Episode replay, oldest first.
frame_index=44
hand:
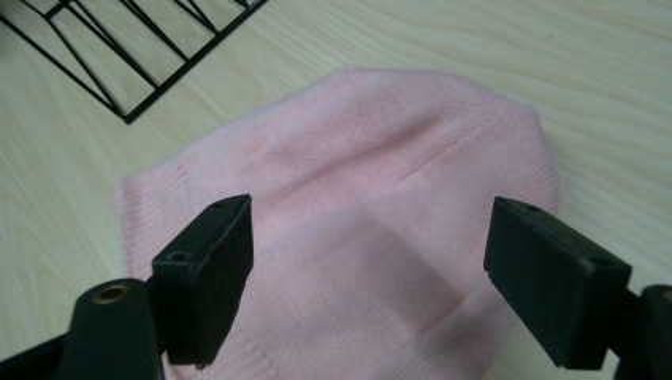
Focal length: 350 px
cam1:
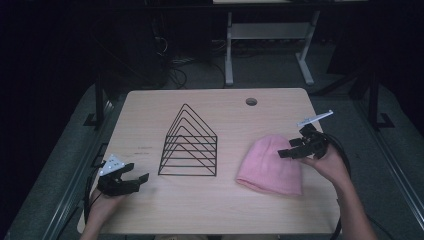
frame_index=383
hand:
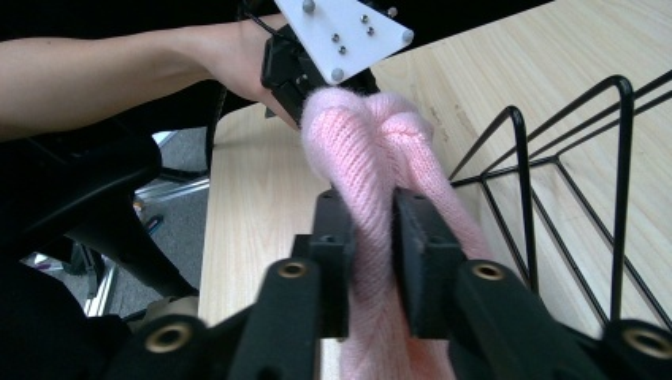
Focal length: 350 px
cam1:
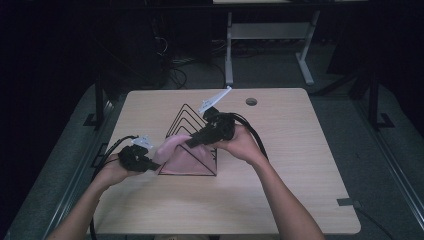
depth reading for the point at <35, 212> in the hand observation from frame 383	0.377 m
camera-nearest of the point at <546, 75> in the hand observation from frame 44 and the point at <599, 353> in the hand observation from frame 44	the point at <599, 353> in the hand observation from frame 44
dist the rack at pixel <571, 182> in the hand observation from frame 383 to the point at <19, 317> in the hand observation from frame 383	0.503 m
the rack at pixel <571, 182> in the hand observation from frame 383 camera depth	0.275 m
